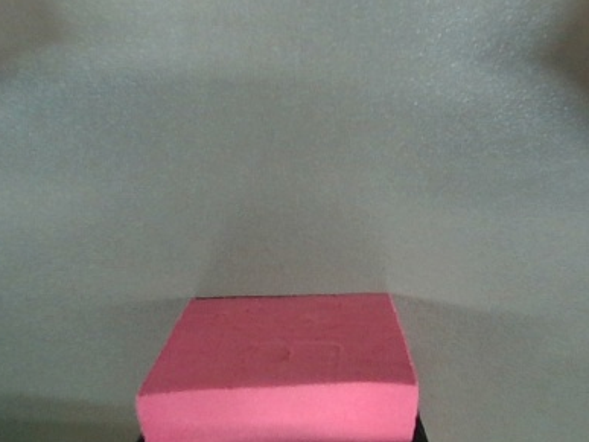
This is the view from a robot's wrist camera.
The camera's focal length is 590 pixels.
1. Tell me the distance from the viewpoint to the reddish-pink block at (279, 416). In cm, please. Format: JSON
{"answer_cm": 12.2}
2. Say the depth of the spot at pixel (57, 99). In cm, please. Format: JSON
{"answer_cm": 17.4}
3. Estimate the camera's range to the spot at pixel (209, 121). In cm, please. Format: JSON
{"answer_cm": 17.2}
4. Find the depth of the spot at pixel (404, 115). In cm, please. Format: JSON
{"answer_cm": 16.7}
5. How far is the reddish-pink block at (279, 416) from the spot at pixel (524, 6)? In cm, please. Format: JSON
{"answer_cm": 12.4}
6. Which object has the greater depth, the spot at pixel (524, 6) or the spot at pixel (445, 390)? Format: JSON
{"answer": "spot at pixel (445, 390)"}
